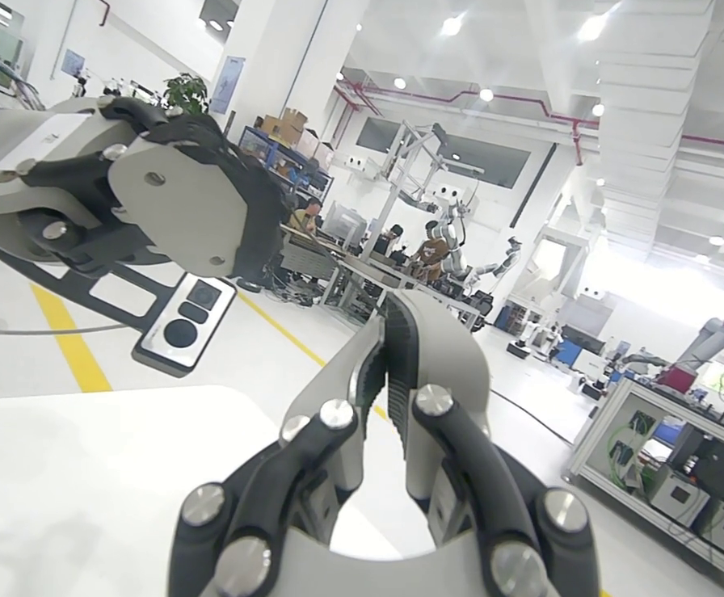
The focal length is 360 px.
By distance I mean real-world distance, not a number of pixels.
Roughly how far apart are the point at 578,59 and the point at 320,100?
335.2 cm

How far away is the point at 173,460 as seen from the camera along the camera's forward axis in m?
0.420

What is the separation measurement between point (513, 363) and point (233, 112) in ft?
17.633

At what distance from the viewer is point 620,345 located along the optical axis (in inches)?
237.32

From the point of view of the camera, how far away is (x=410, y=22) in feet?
19.213

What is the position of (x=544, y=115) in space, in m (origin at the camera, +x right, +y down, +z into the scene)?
(3.126, -3.089, 6.060)

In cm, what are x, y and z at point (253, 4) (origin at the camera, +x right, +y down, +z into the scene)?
(-122.9, -338.0, 441.6)

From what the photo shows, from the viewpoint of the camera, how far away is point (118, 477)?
1.210 ft

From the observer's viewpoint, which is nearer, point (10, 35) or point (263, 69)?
point (263, 69)

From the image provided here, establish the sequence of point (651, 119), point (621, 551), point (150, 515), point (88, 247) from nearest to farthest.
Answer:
point (88, 247), point (150, 515), point (621, 551), point (651, 119)

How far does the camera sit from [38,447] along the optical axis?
14.32 inches

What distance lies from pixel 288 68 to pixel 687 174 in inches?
239.37

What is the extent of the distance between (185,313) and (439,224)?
3.831 meters

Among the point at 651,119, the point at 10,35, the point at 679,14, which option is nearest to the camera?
the point at 679,14

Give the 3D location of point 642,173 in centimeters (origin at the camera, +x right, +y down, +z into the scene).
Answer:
(427.9, -188.7, 527.3)

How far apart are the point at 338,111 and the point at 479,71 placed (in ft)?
9.176

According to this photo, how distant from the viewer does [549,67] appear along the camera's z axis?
188.52 inches

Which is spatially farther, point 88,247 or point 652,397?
point 652,397

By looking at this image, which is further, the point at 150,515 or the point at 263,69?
the point at 263,69

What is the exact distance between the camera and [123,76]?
6.834 metres

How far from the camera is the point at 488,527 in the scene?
0.057m

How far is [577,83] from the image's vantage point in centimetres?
482.4

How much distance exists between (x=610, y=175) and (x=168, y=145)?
7.184 metres
